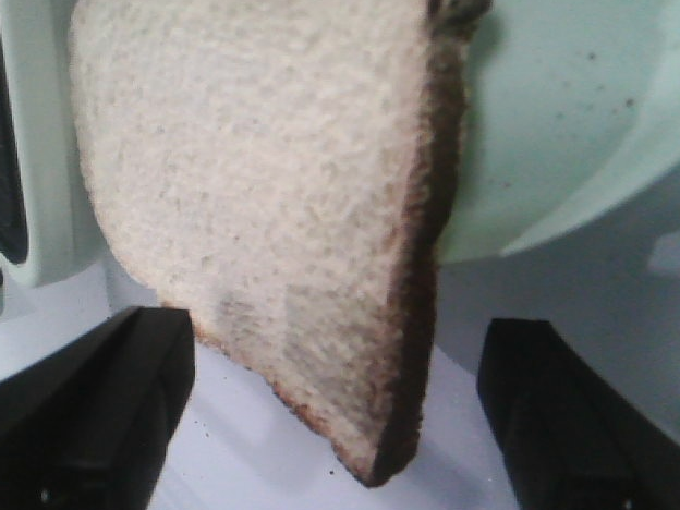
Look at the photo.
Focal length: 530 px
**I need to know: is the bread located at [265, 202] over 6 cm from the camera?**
yep

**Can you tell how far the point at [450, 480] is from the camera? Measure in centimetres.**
about 17.0 cm

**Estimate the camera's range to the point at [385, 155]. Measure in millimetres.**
about 104 mm

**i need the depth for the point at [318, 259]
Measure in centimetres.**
about 12.1 cm

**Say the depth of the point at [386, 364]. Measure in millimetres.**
about 114 mm

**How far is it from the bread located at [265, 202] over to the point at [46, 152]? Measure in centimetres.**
about 10.2 cm

